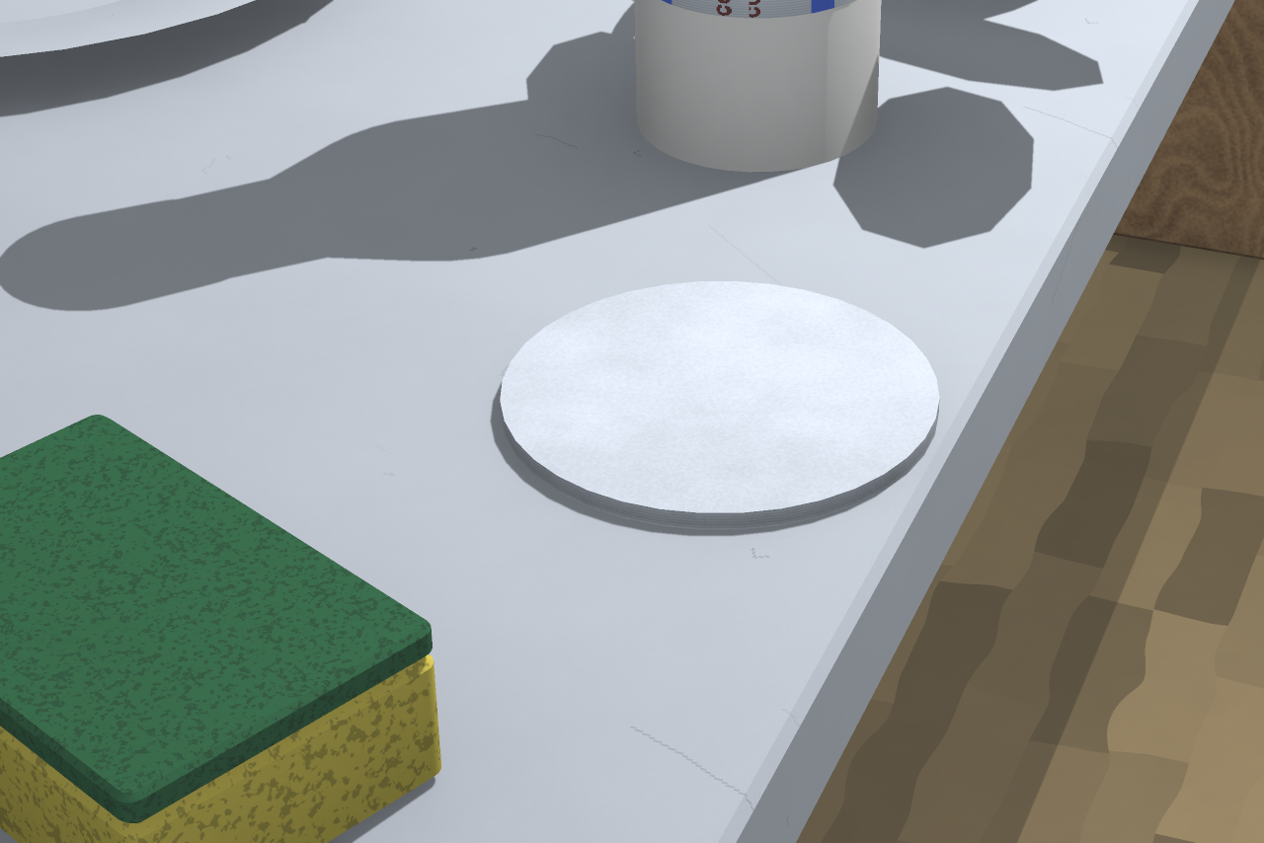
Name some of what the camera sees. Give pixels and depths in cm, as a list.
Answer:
- coaster [719, 405]: 53.8 cm

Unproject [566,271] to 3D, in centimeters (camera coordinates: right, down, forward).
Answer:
(-1.5, -3.4, 59.4)

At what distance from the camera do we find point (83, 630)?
43.0 cm

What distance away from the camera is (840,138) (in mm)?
637

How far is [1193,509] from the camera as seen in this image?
173.9cm

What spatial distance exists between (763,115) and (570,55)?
85 millimetres

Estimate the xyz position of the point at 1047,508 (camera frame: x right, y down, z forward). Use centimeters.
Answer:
(27.5, 5.8, 174.3)

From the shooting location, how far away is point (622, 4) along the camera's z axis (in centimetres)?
71.9

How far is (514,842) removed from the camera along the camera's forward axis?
433mm

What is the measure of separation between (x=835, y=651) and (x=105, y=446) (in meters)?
0.137

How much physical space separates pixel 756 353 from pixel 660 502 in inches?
2.32

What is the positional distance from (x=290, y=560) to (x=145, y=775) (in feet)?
0.189

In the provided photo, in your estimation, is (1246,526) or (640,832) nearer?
(640,832)

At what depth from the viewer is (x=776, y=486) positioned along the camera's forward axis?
512mm

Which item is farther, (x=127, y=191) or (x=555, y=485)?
(x=127, y=191)

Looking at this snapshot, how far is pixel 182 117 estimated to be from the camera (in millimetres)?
665

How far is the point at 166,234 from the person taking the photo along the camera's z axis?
0.613m

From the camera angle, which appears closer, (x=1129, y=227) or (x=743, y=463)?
(x=743, y=463)
